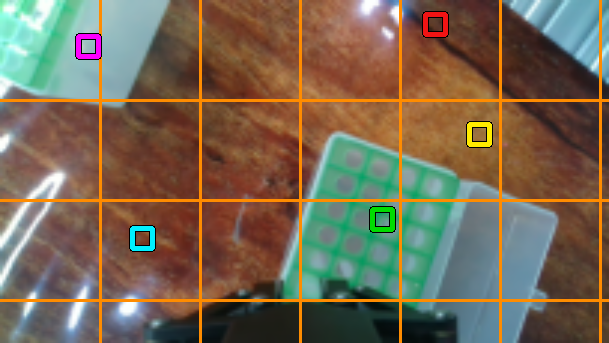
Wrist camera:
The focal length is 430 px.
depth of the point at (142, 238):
15.7 inches
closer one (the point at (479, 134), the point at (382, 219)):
The point at (382, 219)
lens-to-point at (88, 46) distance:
11.3 inches
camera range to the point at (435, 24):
15.8 inches
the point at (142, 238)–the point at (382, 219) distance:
9.4 inches
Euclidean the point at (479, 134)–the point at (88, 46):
13.1 inches
